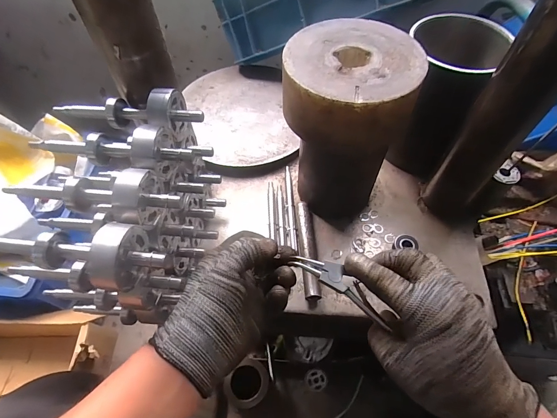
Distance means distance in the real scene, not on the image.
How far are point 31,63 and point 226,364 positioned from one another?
1.193 meters

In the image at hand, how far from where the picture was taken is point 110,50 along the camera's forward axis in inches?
11.82

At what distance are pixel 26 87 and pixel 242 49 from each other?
2.825 feet

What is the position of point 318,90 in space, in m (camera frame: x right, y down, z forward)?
(0.038, -0.112, 0.307)

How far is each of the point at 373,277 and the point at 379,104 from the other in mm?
158

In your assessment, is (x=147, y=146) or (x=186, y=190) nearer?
(x=147, y=146)

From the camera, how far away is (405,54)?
336 millimetres

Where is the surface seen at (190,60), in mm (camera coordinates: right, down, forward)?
(-262, -441, 960)

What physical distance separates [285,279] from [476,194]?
31.8 cm

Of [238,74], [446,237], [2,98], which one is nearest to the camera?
[446,237]

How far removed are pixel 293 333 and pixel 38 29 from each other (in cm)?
112.5

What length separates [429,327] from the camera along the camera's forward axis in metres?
0.246

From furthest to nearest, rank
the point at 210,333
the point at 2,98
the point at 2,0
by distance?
the point at 2,98 → the point at 2,0 → the point at 210,333

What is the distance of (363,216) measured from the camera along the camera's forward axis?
488 millimetres

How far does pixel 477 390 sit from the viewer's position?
0.232m

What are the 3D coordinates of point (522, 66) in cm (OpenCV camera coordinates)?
(22.5, -13.1, 29.8)

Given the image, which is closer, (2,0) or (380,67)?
(380,67)

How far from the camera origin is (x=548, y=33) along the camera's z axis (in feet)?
0.887

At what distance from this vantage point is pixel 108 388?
0.248 meters

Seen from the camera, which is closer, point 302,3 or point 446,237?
point 446,237

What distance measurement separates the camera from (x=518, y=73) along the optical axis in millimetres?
304

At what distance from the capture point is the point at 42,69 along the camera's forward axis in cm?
102.4

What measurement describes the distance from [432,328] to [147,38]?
1.158 feet
